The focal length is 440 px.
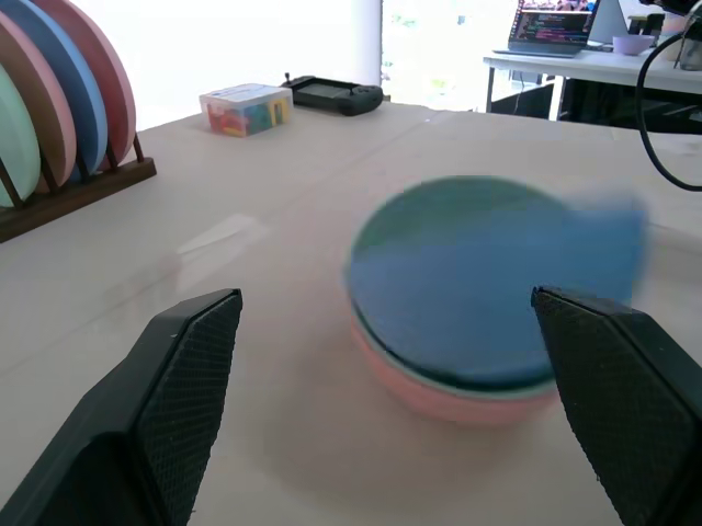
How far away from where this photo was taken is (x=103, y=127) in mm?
476

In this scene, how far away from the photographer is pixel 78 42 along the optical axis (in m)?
0.45

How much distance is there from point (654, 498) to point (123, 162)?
0.63 meters

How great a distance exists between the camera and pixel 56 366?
0.911 feet

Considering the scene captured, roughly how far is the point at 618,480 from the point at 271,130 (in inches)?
27.75

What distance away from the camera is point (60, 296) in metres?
0.34

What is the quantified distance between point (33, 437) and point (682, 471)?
286mm

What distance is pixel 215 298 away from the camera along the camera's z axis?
90 millimetres

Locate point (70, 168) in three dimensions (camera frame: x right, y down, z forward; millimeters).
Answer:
(-291, -102, 446)

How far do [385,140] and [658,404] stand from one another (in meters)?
0.61

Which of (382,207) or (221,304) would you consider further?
(382,207)

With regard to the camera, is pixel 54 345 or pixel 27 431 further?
pixel 54 345

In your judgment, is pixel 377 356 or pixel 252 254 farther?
pixel 252 254

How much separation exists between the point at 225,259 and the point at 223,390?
0.30m

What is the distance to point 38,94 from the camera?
1.355 feet

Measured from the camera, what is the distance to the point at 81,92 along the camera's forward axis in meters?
0.45

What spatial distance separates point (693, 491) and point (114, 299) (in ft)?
1.18

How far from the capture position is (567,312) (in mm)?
87

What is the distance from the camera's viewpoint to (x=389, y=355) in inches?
7.99

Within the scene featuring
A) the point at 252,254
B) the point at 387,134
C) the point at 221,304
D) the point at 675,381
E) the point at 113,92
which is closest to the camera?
the point at 675,381

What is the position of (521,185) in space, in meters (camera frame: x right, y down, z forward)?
(0.099, -0.047, 0.249)

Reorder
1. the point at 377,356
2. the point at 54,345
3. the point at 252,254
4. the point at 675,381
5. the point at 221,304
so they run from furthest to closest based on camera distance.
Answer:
the point at 252,254, the point at 54,345, the point at 377,356, the point at 221,304, the point at 675,381

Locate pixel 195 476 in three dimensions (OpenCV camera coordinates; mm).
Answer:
(-27, 36, 74)
